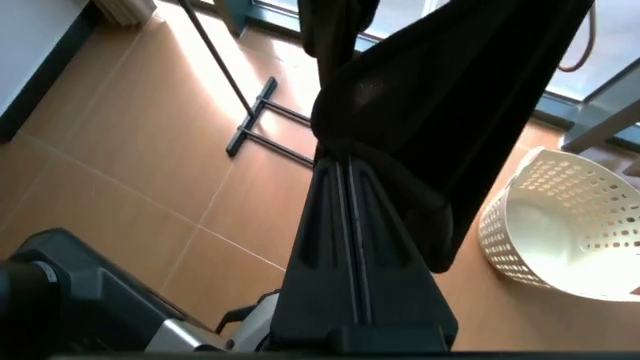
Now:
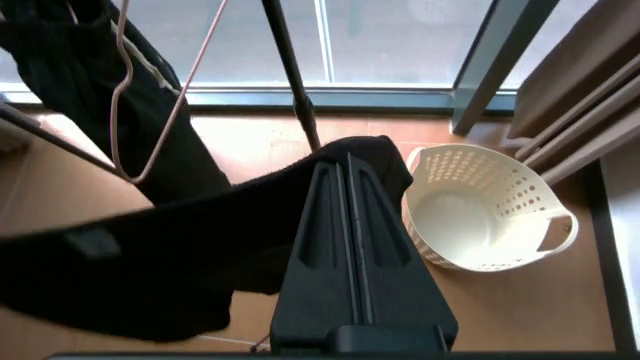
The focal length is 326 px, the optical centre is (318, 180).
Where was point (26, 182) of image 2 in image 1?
[131, 59]
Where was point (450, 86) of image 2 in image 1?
[580, 99]
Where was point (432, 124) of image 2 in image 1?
[540, 132]
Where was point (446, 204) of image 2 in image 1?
[530, 216]
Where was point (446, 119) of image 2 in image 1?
[559, 132]
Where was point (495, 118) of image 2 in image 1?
[617, 148]
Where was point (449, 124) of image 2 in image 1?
[560, 138]
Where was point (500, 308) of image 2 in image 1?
[547, 334]
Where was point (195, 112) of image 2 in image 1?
[304, 42]
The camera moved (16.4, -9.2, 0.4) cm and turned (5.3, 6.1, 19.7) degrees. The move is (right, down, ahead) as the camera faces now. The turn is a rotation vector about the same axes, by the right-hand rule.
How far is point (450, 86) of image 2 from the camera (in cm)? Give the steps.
Same point in image 1: (580, 99)
Lens distortion: small
With the camera's turn undone = (580, 99) rotated by (-5.3, -6.1, -19.7) degrees = (489, 65)
Parallax in x = 489 − 450 = 39 px
Pixels from centre = 489 − 318 = 171 px
Depth = (focal length × move right − pixels from centre × move ahead) ÷ parallax = (326 × 16.4 − 171 × 0.4) ÷ 39 = (5346.4 − 68.4) ÷ 39 = 5278 ÷ 39 = 135.3 cm
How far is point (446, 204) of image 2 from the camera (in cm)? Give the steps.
Same point in image 1: (530, 216)
Lens distortion: small
With the camera's turn undone = (530, 216) rotated by (-5.3, -6.1, -19.7) degrees = (490, 179)
Parallax in x = 490 − 446 = 44 px
Pixels from centre = 490 − 318 = 172 px
Depth = (focal length × move right − pixels from centre × move ahead) ÷ parallax = (326 × 16.4 − 172 × 0.4) ÷ 44 = (5346.4 − 68.8) ÷ 44 = 5277.6 ÷ 44 = 119.9 cm
